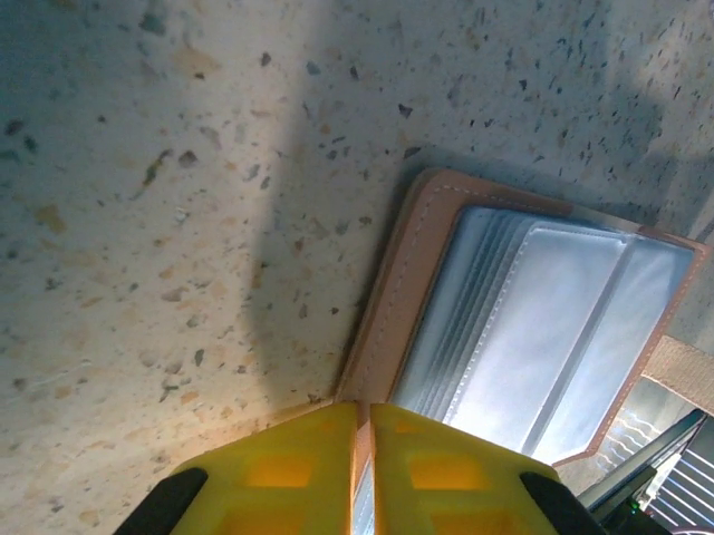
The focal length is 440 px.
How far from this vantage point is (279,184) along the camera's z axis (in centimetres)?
6.5

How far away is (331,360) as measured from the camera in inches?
3.48

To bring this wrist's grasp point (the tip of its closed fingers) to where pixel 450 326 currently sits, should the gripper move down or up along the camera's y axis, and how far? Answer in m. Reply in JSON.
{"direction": "up", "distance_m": 0.022}

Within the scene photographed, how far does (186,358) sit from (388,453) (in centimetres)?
3.5

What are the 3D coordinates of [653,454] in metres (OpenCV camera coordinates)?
(0.316, 0.200, 0.458)

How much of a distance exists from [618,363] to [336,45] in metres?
0.17

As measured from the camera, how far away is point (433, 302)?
0.09 meters

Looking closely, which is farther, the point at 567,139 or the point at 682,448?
the point at 682,448

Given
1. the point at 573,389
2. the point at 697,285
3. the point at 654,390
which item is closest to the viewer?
the point at 573,389

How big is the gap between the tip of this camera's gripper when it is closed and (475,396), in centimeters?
3.0

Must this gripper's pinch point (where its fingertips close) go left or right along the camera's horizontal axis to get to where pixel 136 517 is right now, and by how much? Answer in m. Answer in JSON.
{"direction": "left", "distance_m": 0.028}

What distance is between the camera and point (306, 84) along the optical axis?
0.198 ft

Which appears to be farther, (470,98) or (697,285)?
(697,285)

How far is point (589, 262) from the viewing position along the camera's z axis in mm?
109

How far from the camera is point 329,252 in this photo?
76 millimetres

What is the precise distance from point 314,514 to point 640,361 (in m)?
0.18

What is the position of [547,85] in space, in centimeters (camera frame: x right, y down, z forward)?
(4.0, -3.8, 9.1)

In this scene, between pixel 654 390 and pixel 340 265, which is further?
pixel 654 390

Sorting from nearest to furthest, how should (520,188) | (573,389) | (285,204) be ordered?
(285,204) → (520,188) → (573,389)

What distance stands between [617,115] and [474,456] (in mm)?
98

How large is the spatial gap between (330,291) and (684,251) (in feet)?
0.48

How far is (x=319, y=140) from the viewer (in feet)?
0.21

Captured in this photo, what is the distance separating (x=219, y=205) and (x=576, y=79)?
0.276ft

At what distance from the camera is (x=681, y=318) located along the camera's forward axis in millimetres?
262

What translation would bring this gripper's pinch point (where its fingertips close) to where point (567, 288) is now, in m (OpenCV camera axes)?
(0.051, -0.029, 0.015)

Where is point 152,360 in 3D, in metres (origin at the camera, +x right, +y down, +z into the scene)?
(-0.031, 0.014, 0.065)

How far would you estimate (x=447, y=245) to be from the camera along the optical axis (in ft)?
0.28
